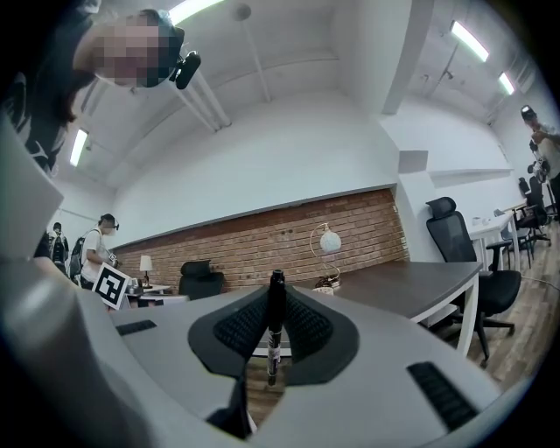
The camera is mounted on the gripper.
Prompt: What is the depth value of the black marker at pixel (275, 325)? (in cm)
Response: 10.0 centimetres or so.

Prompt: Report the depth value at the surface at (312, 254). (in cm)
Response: Looks like 110.5 centimetres.

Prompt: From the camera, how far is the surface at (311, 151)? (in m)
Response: It's about 1.201 metres away.

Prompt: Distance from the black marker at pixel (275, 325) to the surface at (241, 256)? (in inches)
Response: It comes to 47.5 inches.

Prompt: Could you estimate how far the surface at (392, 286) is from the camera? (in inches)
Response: 18.1 inches, roughly.

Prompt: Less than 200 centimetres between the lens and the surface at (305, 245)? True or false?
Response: True

